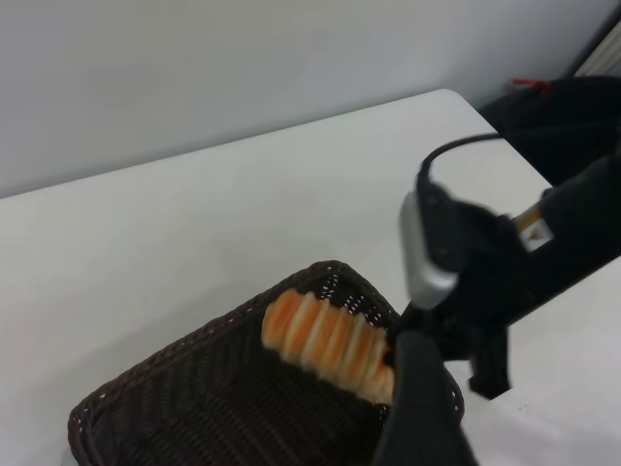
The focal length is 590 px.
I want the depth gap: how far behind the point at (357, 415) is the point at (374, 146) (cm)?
Approximately 30.3 centimeters

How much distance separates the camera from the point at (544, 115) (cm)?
Approximately 124.4 centimeters

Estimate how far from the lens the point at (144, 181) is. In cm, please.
Approximately 72.2 centimeters

